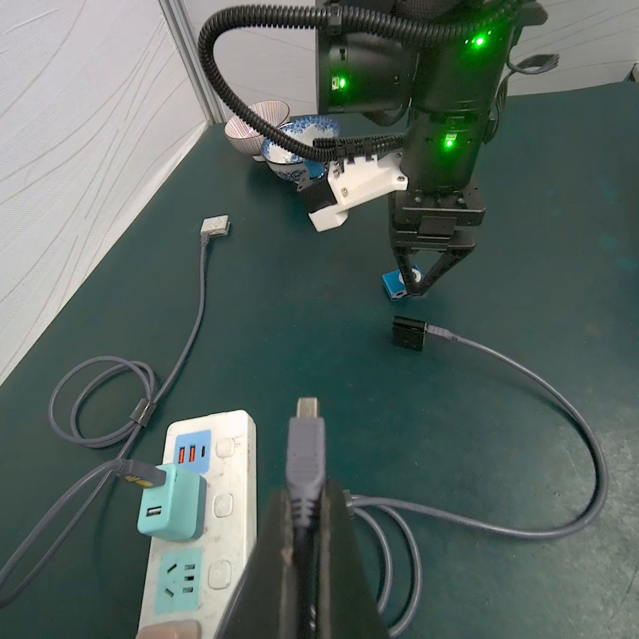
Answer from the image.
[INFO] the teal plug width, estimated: 4.5 centimeters
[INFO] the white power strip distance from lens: 25.5 centimeters
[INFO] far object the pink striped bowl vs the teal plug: the pink striped bowl
